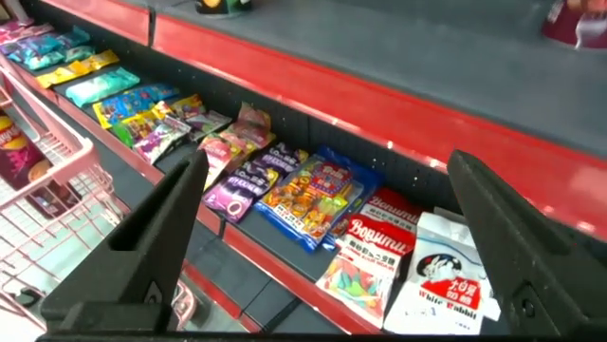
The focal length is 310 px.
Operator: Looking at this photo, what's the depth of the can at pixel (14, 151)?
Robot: Roughly 46.4 cm
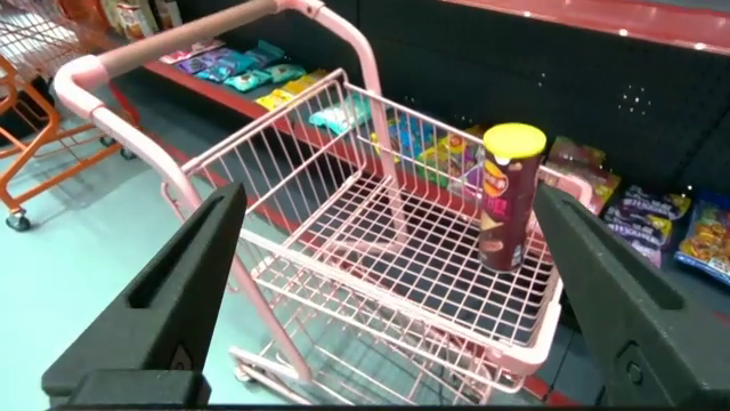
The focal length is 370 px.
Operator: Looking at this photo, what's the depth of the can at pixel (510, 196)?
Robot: Roughly 45.0 cm
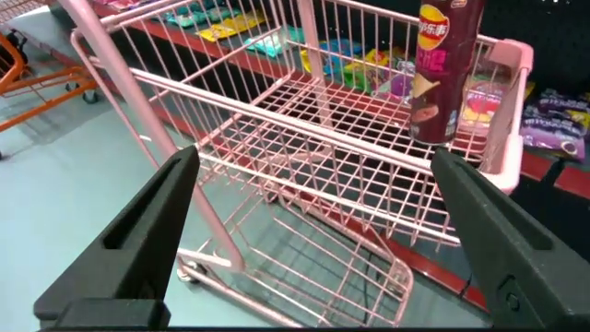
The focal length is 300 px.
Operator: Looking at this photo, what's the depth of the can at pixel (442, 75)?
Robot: Roughly 35.7 cm
